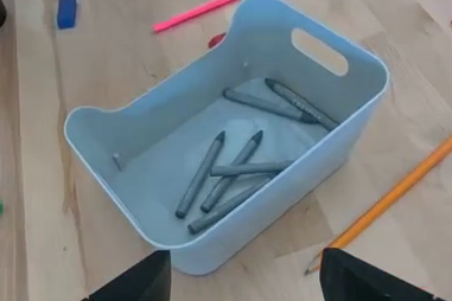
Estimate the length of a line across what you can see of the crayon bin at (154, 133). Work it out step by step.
True size ≈ 21.0 cm
Edges: (121, 209), (334, 32)
Size in pixels = √((334 - 121)² + (209 - 32)²) = 277 px
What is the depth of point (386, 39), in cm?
37.0
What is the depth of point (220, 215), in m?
0.30
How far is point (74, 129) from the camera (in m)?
0.27
